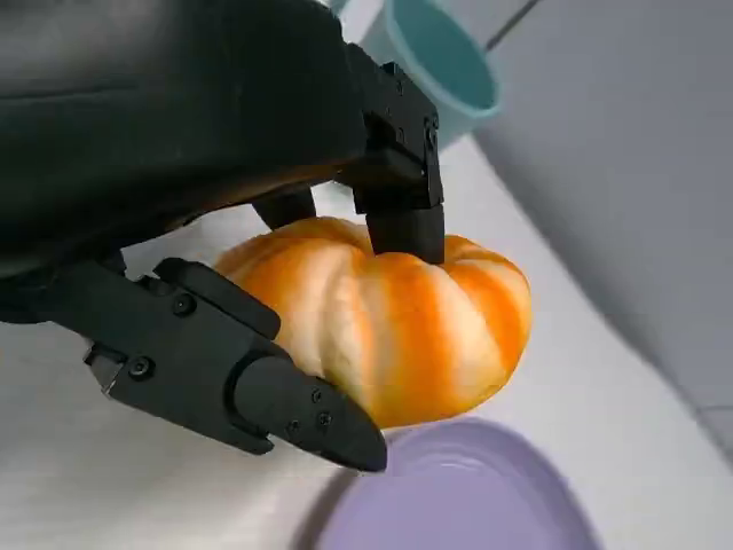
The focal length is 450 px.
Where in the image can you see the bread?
(401, 322)

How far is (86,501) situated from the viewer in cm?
15.6

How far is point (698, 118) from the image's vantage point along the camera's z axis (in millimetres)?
312

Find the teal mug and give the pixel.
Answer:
(441, 63)

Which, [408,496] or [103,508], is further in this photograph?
[408,496]

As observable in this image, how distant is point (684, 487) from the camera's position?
0.36 m

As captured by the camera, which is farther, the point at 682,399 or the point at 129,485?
the point at 682,399

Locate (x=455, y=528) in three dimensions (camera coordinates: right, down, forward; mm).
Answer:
(41, 126, 223)

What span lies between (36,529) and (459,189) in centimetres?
31.2

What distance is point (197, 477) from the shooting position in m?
0.18

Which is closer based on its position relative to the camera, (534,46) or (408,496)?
(408,496)

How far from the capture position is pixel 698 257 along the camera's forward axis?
349mm

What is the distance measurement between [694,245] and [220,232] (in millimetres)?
349

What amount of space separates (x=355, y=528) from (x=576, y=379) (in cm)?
21.7

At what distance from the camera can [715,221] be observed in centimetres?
33.2

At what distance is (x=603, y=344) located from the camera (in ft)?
1.24

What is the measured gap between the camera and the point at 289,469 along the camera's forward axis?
197 millimetres

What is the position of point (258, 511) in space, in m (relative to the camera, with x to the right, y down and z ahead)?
(-0.047, 0.097, 0.184)

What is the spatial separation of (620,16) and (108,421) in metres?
0.39
